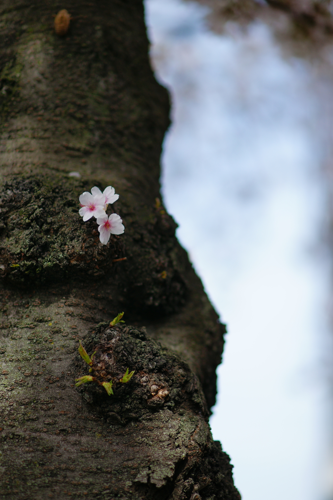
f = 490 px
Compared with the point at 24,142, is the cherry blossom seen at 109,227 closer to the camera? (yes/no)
yes
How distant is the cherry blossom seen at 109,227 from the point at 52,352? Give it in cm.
about 13.3 centimeters
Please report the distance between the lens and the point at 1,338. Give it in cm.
about 48.3 centimeters
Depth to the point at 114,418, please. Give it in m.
about 0.446 meters
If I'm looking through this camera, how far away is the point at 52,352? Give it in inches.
about 18.6 inches
